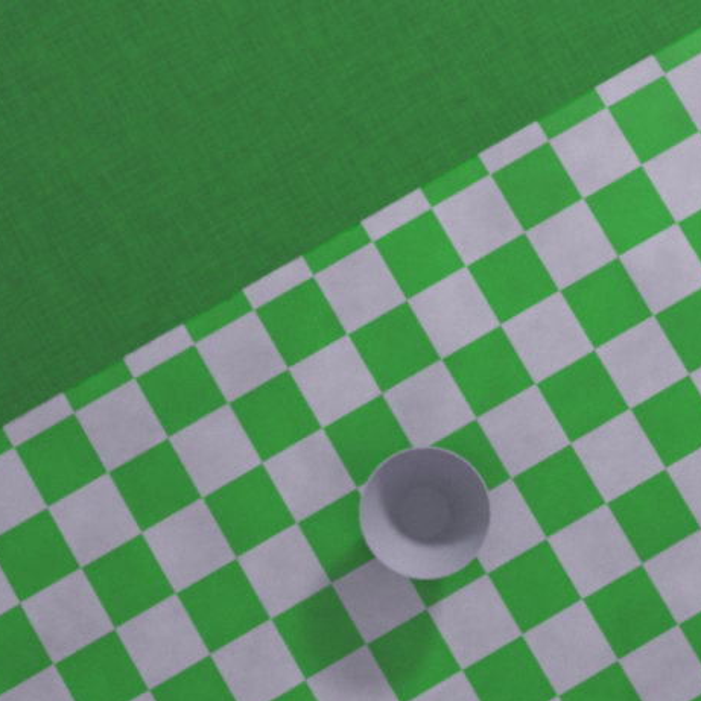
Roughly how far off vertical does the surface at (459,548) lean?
33°.
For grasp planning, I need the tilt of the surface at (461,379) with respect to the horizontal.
0°.
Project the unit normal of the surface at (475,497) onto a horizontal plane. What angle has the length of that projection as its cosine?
33°.
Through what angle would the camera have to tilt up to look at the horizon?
84°.
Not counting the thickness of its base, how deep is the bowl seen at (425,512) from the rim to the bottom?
0.039 m.
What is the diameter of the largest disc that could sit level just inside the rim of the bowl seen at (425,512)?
0.085 m.
